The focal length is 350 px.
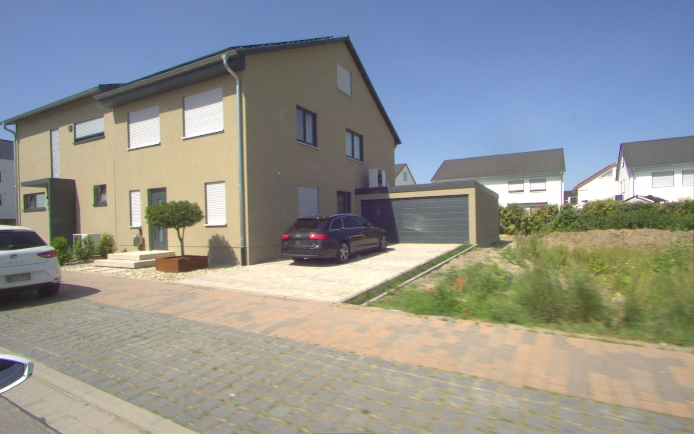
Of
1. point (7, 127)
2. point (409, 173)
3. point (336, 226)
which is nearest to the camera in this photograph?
point (336, 226)

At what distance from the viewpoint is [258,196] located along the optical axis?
11214mm

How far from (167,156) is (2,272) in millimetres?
7016

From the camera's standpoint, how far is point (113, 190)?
14.2 meters

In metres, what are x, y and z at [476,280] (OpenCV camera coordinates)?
(2.38, 0.99, 6.52)

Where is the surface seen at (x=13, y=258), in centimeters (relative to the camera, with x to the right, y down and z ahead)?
(-577, 57, 613)

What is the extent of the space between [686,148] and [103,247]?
158ft

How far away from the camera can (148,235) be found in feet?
43.1

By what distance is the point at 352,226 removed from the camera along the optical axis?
11369mm

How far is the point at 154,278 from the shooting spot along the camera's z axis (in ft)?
29.6

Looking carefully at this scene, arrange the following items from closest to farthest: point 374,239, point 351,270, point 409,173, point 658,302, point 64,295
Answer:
point 658,302, point 64,295, point 351,270, point 374,239, point 409,173

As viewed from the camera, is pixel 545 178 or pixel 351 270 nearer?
pixel 351 270

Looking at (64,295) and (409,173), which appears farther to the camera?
(409,173)

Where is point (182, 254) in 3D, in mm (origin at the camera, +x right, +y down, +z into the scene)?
(-4815, 855, 10350)

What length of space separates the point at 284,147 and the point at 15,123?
1590cm

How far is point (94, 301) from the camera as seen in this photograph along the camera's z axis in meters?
6.83

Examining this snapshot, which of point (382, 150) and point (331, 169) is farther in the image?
point (382, 150)

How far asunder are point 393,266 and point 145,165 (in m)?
9.92

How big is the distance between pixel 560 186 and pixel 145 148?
3869 centimetres

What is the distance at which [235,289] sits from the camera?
7.51 meters

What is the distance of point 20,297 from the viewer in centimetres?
725

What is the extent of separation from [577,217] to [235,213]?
2517 centimetres

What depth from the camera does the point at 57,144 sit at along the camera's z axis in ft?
53.7
